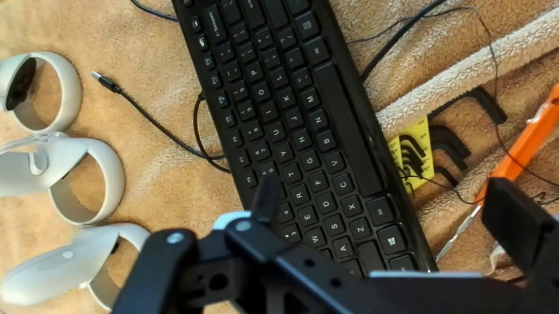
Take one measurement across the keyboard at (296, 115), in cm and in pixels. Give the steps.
Real size ~ 13.5 cm
Endpoints: (222, 146), (363, 88)
Size in pixels = sqrt((363 - 222)**2 + (146 - 88)**2) = 152 px
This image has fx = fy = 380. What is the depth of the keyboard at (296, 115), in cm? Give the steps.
Distance from the camera = focal length * real size / size in pixels = 380 * 13.5 / 152 = 33.8 cm
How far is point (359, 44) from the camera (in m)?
0.335
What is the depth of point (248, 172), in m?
0.331
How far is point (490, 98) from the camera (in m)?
0.297
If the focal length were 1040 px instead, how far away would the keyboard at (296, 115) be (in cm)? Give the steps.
Distance from the camera = focal length * real size / size in pixels = 1040 * 13.5 / 152 = 92.4 cm
